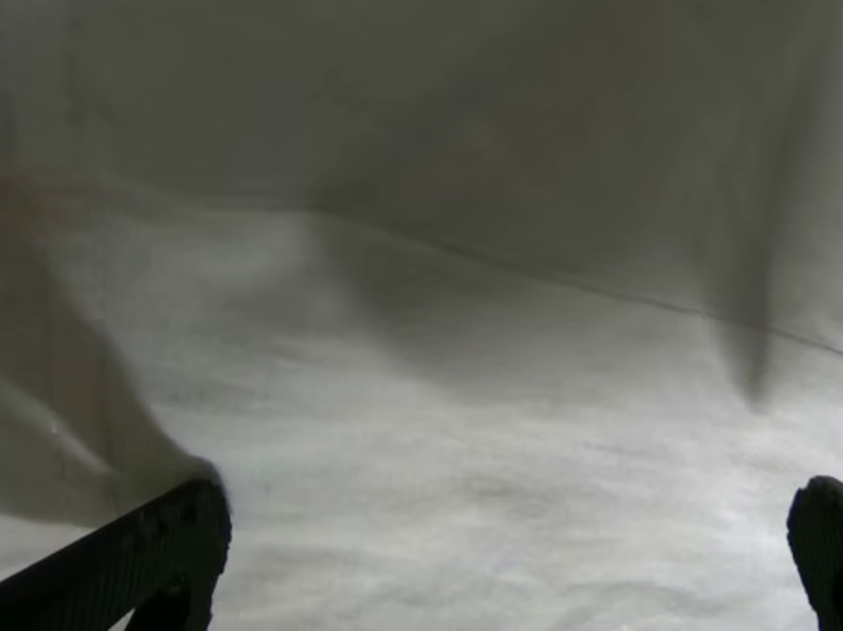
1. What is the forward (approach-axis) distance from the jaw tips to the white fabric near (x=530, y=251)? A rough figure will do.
approx. 15 mm
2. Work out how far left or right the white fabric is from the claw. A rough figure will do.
right: 4 mm
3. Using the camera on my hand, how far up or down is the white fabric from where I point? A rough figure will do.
up: 38 mm
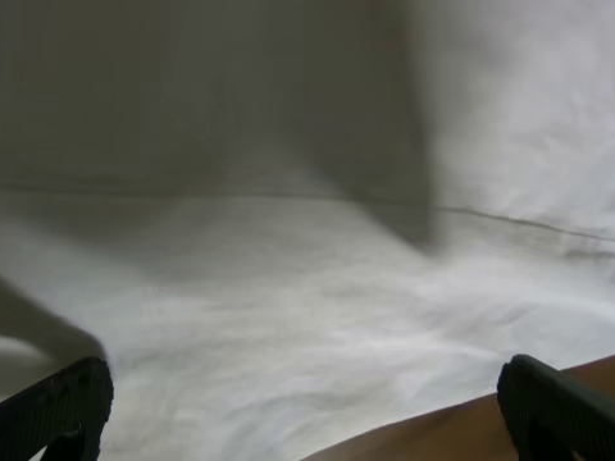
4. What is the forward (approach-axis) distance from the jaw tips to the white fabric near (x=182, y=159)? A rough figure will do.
approx. 13 mm
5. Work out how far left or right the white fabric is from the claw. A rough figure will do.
left: 25 mm
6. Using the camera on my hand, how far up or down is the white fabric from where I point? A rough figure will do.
up: 48 mm
